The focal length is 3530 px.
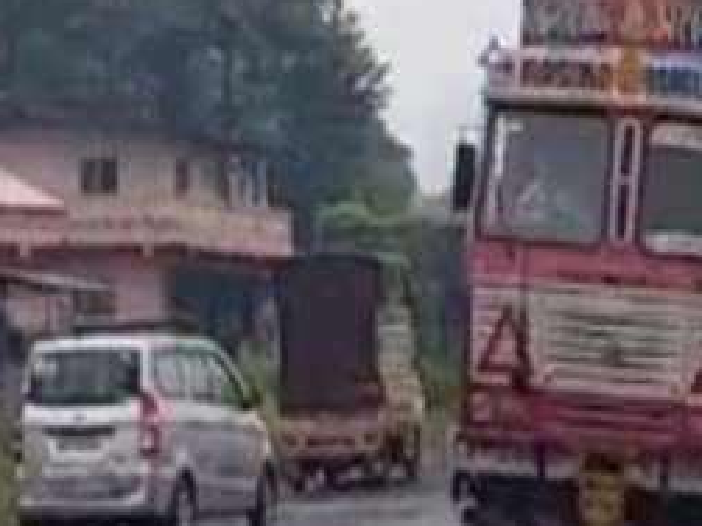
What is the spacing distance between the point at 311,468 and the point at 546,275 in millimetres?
27275

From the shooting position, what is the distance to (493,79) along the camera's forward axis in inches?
1010

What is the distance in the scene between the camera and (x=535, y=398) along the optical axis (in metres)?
25.1

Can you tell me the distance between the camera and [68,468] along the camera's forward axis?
111 feet

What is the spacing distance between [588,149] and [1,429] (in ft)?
65.2

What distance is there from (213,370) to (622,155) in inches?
452

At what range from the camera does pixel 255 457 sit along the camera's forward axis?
37567 mm

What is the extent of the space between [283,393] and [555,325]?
27.1m

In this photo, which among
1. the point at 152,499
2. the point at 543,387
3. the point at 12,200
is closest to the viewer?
the point at 543,387

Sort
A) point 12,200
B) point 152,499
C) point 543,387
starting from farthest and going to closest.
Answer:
point 12,200, point 152,499, point 543,387

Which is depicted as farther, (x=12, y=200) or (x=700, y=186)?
(x=12, y=200)

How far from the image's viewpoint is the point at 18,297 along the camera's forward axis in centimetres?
7632

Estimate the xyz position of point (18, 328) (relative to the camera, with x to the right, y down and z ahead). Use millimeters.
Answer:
(-6938, 1368, 74444)

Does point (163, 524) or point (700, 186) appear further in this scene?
point (163, 524)

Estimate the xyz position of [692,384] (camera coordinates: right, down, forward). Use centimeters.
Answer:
(240, 86, 2486)

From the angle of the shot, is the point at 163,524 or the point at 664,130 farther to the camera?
the point at 163,524

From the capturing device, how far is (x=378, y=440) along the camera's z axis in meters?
52.4

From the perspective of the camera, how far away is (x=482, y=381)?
25.2 metres

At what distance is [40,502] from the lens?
3409 cm

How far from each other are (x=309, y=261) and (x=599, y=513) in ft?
93.0

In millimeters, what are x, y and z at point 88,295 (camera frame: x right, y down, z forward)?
(-5893, 718, 79939)

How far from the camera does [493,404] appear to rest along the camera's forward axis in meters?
25.3

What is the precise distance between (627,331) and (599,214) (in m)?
0.90
